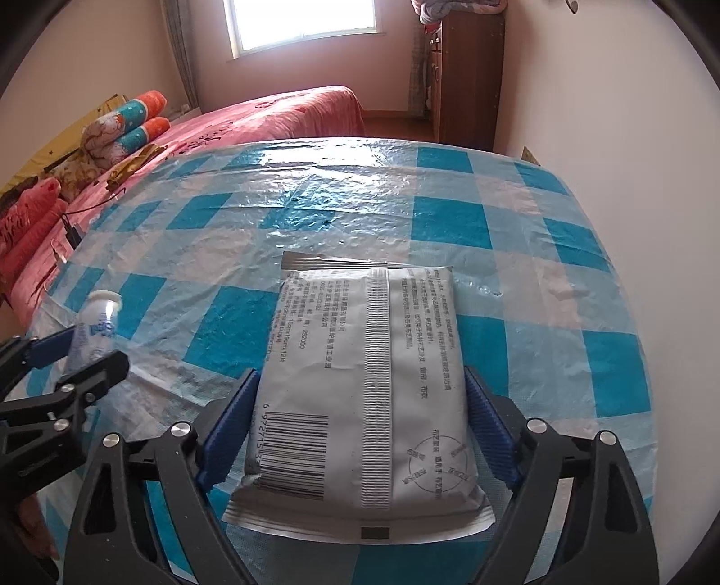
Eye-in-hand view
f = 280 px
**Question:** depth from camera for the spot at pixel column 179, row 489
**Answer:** 0.042 m

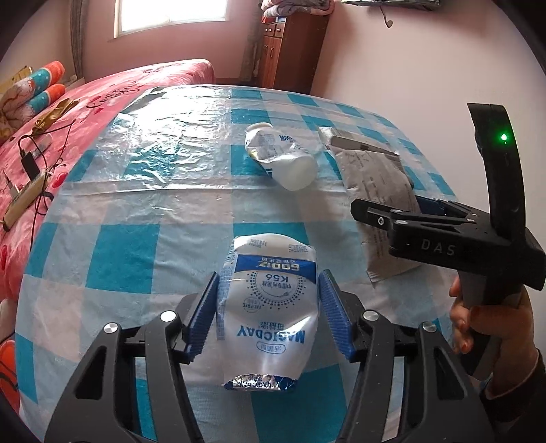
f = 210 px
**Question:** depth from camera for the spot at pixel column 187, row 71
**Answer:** 0.826 m

